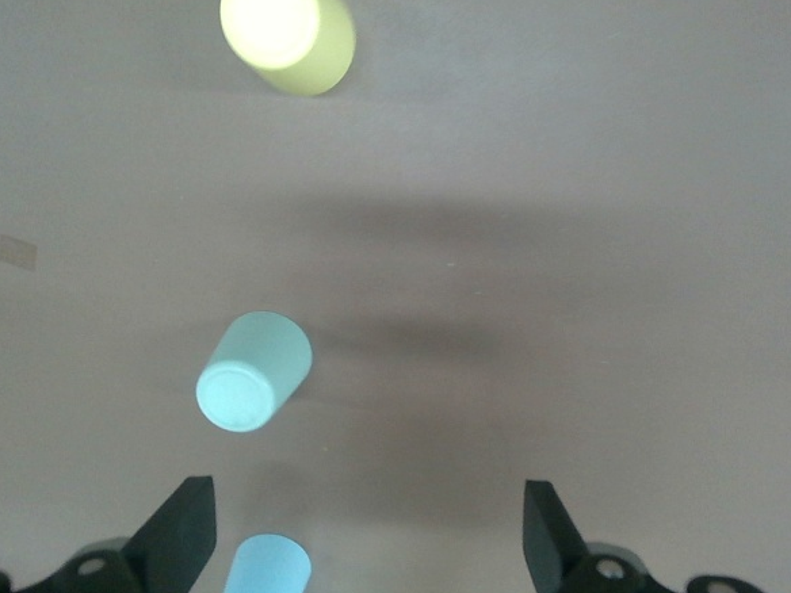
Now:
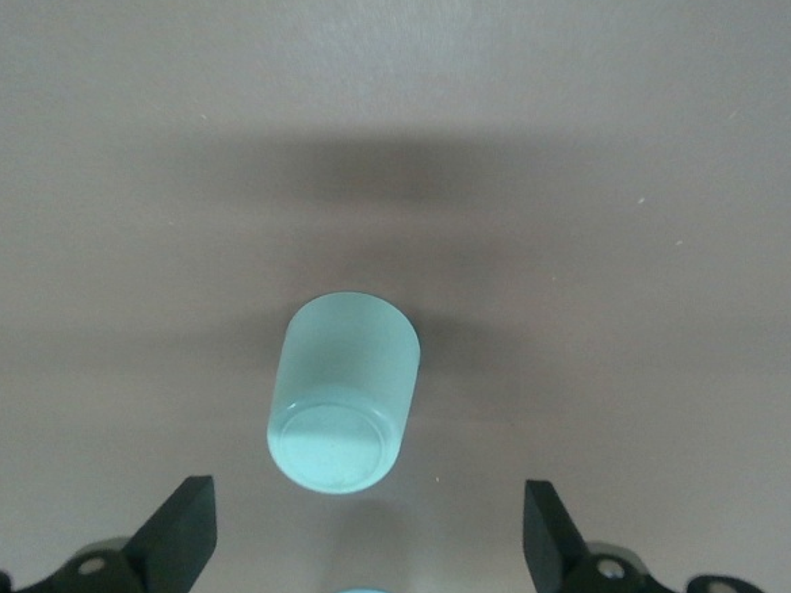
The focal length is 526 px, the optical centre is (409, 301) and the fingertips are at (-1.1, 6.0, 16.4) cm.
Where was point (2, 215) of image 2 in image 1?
[53, 247]
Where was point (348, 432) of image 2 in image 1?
[245, 390]
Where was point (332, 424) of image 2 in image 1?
[235, 383]
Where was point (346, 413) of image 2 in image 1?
[244, 378]
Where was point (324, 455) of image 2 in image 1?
[229, 402]
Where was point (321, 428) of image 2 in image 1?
[229, 385]
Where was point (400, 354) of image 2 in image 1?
[293, 354]
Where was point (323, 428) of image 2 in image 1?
[230, 385]
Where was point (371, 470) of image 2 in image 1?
[256, 417]
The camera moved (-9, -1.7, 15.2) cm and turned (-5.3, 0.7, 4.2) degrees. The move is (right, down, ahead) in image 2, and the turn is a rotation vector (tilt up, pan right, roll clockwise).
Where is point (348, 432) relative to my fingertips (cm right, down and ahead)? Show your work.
Same point in image 1: (245, 390)
Lens distortion: small
Without the rotation = (245, 390) rotated by (5.3, -0.7, -4.2) degrees = (245, 353)
Shift in x = 245 − 348 = -103 px
Pixels from centre = 245 − 409 = -164 px
Depth = (focal length × move right − pixels from centre × move ahead) / shift = (526 × (-9) − (-164) × 15.2) / (-103) = (-4734 − (-2492.8)) / (-103) = -2241.2 / (-103) = 21.8 cm
Right of the camera = (x − centre x) × depth / focal length = (348 − 409) × 21.8 / 526 = -2.5 cm
Down from the camera = (y − centre y) × depth / focal length = (432 − 301) × 21.8 / 526 = 5.4 cm
Offset = (right, down, depth) − fingertips = (-2.5, 5.4, 21.8) − (-1.1, 6.0, 16.4) = (-1.4, -0.6, 5.4) cm
Between the fingers? no
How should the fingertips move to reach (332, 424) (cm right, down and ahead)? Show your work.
Same point in image 1: (235, 383)
Lens distortion: small
Without the rotation = (235, 383) rotated by (5.3, -0.7, -4.2) degrees = (234, 347)
Shift in x = 234 − 332 = -98 px
Pixels from centre = 234 − 409 = -175 px
Depth = (focal length × move right − pixels from centre × move ahead) / shift = (526 × (-9) − (-175) × 15.2) / (-98) = (-4734 − (-2660)) / (-98) = -2074 / (-98) = 21.2 cm
Right of the camera = (x − centre x) × depth / focal length = (332 − 409) × 21.2 / 526 = -3.1 cm
Down from the camera = (y − centre y) × depth / focal length = (424 − 301) × 21.2 / 526 = 5.0 cm
Offset = (right, down, depth) − fingertips = (-3.1, 5.0, 21.2) − (-1.1, 6.0, 16.4) = (-2.0, -1.0, 4.8) cm
Between the fingers? no
